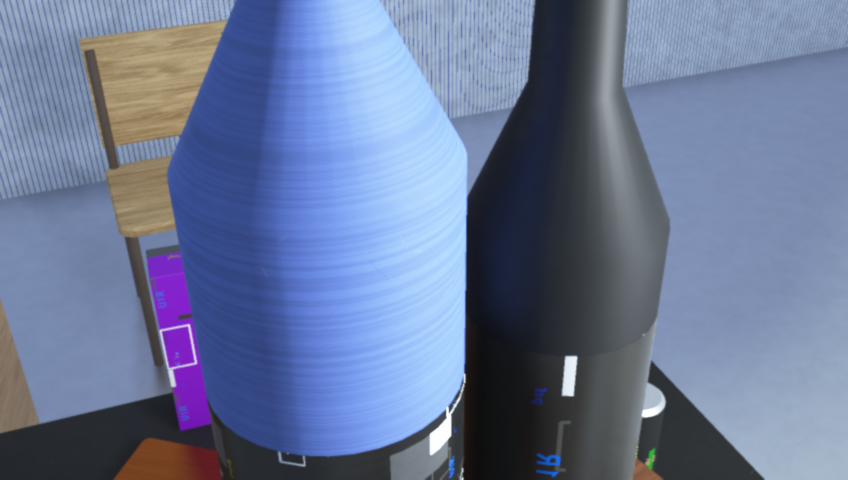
The camera sees the spot at (152,207) at a depth of 2.40 metres.
In this image, the depth of the spot at (203,410) is roughly 1.01 metres.
Looking through the camera, the spot at (755,269) is about 2.94 metres away.
Looking through the camera, the spot at (752,50) is about 4.58 metres away.
The spot at (161,214) lies at roughly 2.36 metres from the camera.
